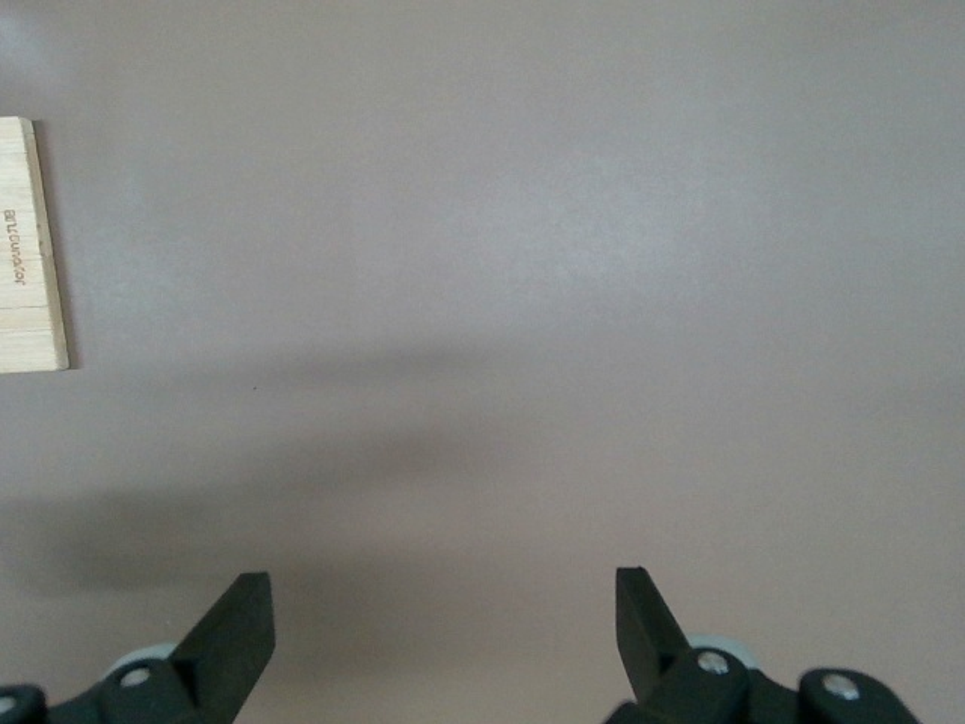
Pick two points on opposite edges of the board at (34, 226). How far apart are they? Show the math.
Physical size ≈ 22.0 cm
Endpoints: (34, 139), (34, 370)
Size in the image = 370 - 139 = 231 px
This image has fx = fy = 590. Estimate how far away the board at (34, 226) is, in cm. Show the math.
Distance = focal length × physical size / size in the image = 590 × 22.0 / 231 = 56.2 cm
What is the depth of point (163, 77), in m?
0.544
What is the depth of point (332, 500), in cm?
59.6
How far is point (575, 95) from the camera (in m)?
0.537
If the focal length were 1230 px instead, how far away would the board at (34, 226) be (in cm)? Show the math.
Distance = focal length × physical size / size in the image = 1230 × 22.0 / 231 = 117.1 cm
